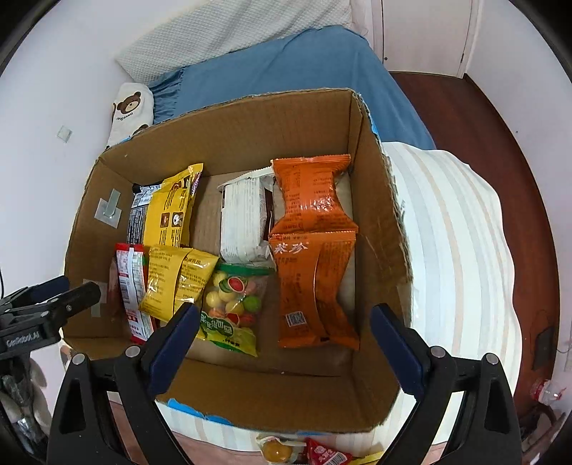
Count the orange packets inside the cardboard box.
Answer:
Two orange packets
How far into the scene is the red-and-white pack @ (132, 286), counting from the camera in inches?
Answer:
I'd estimate 7.9in.
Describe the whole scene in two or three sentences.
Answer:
A robot or hand-held gripper with black jaws is positioned over an open cardboard box holding colourful snack-like packets. The box rests on striped bedding, with a blue sheet and a bear-print pillow behind it. White walls, a dark reddish floor and part of a door are also visible.
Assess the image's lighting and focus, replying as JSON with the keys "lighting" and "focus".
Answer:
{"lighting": "bright enough to see clearly", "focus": "mostly sharp"}
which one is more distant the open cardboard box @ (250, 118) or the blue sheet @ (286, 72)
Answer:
The blue sheet lies farther out.
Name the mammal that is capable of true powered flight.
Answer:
The bat
